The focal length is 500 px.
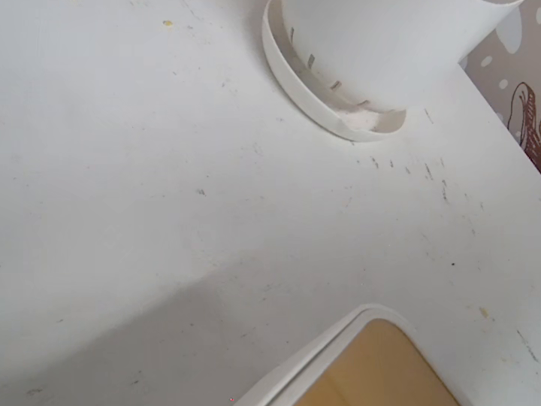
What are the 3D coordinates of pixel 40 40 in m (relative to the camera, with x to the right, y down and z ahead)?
(-0.107, -0.069, 0.239)

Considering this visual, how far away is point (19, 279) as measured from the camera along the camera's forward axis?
16.7 centimetres

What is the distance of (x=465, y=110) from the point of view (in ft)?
1.645

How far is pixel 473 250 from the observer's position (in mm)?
365

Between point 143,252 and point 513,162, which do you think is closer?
point 143,252

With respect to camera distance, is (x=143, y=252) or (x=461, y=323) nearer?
(x=143, y=252)

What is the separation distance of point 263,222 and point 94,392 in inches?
4.81

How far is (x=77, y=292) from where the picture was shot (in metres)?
0.176

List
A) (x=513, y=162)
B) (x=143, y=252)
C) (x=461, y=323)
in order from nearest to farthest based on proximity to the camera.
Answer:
(x=143, y=252)
(x=461, y=323)
(x=513, y=162)

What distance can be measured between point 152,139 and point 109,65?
4.4 cm

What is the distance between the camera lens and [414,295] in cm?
29.5

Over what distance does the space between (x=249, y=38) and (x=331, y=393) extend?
10.26 inches

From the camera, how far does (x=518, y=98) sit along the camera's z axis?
0.610m

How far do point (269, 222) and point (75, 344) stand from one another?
4.70 inches

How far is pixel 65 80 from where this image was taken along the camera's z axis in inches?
9.22

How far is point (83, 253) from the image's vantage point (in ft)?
0.612

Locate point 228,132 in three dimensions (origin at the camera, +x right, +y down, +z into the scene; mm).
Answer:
(-24, -34, 281)

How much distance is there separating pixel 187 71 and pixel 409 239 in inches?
6.41

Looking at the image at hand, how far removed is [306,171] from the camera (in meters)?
0.303

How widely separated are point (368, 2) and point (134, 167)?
0.490 ft

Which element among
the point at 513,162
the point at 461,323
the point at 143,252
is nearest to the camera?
the point at 143,252

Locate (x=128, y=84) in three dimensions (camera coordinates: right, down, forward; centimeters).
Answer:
(-7.1, -5.3, 25.7)
